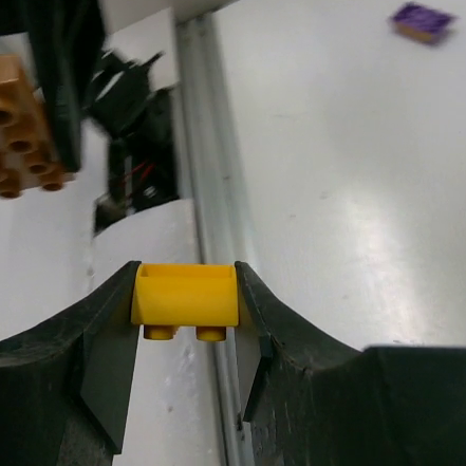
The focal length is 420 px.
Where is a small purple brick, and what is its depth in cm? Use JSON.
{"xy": [425, 24], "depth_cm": 46.7}
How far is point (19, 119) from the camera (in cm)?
11.9
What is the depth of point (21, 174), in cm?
14.2
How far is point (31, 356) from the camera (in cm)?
6.5
